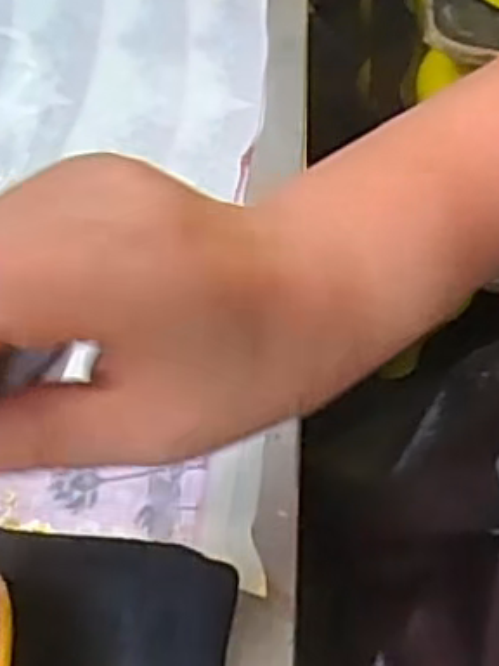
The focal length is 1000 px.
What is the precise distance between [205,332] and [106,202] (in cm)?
3.7

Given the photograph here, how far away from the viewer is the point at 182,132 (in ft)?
1.567

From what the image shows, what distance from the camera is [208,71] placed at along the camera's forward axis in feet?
1.647

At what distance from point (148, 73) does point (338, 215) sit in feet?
0.828

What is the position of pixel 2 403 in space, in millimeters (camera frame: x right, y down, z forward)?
(-57, 16, 230)

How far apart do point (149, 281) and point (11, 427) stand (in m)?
0.054

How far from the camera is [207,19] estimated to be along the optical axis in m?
0.518

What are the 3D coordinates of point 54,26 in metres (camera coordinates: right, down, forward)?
(-0.101, -0.158, 0.505)

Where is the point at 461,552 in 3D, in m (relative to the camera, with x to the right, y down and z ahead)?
(0.072, 0.074, 0.355)

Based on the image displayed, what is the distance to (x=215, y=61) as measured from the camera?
1.658ft

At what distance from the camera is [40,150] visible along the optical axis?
465 mm

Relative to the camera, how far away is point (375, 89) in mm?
1005

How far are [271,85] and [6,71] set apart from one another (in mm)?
133

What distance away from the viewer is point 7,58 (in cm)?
49.3

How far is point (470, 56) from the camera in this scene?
0.647 meters

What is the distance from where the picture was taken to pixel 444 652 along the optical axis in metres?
0.350
